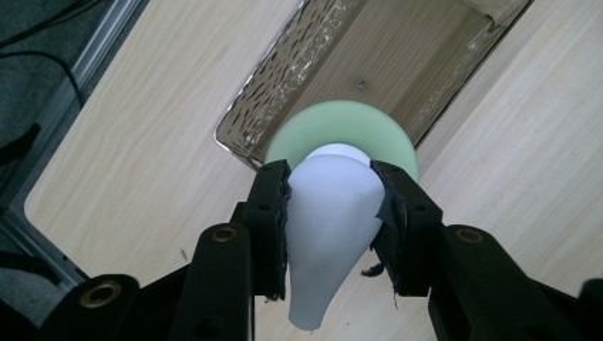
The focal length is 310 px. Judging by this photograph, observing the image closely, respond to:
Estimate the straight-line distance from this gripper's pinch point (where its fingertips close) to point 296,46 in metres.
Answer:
0.239

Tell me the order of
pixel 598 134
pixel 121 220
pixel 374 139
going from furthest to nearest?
pixel 121 220, pixel 598 134, pixel 374 139

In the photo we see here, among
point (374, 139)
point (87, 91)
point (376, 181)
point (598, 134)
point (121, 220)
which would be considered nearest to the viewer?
point (376, 181)

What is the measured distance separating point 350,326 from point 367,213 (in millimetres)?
302

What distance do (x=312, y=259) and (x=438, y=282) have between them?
3.6cm

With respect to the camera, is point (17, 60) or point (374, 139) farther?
point (17, 60)

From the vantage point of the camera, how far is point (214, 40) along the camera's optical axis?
1.165 ft

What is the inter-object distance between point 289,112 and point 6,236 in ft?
4.515

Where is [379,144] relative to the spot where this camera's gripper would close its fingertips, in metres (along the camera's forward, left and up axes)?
(0.032, -0.027, 0.020)

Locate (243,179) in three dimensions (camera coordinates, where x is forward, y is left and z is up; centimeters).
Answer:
(35.7, 6.7, -1.0)

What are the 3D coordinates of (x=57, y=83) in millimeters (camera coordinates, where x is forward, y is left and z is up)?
(1069, 852, 307)

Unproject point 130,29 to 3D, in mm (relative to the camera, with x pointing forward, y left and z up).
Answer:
(1016, 569, 471)

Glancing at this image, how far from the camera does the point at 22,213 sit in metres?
1.123

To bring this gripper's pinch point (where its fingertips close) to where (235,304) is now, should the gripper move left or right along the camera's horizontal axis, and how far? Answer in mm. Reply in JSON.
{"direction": "left", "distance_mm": 21}

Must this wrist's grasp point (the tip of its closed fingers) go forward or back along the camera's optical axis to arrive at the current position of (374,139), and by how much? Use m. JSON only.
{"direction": "forward", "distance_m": 0.032}

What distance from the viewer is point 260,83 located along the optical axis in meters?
0.293

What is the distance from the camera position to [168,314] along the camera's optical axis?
64mm

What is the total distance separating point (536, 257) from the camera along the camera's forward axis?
1.024 feet

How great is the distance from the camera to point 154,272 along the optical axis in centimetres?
38.0

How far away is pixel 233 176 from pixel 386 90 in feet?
0.638

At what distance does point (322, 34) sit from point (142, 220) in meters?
0.305

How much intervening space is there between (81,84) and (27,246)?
63.4 centimetres

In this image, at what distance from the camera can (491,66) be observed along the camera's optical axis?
311 mm

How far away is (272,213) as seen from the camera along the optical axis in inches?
3.05

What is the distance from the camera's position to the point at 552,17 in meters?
0.300

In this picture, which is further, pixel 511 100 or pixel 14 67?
pixel 14 67
